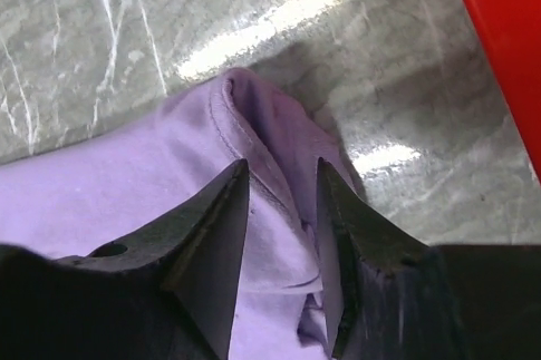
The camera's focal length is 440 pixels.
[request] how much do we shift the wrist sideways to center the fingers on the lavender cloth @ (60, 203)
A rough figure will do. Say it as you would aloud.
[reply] left by thirteen centimetres
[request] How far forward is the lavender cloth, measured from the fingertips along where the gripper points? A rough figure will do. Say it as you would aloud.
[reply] four centimetres
